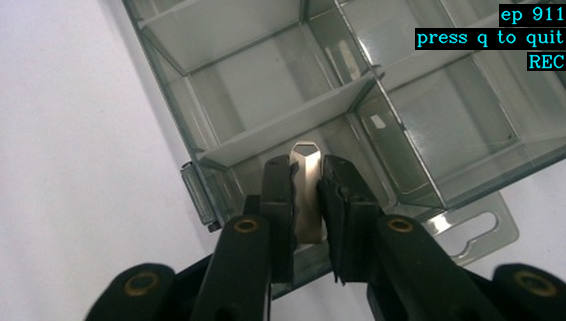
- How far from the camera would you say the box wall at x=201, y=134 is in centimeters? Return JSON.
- {"result_cm": 13.3}
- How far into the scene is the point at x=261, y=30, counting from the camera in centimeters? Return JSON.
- {"result_cm": 12.8}
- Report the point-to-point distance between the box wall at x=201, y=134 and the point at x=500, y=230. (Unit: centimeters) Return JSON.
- {"result_cm": 11.9}
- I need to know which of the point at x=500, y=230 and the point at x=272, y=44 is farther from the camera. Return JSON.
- {"result": "point at x=272, y=44"}
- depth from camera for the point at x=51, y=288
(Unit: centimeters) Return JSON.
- {"result_cm": 12.8}
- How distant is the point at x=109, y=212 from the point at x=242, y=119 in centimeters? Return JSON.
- {"result_cm": 7.4}
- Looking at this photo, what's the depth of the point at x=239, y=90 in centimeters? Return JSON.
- {"result_cm": 13.5}
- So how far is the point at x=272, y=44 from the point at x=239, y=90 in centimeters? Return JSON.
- {"result_cm": 2.7}
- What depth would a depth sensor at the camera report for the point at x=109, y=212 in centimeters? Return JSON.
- {"result_cm": 13.1}
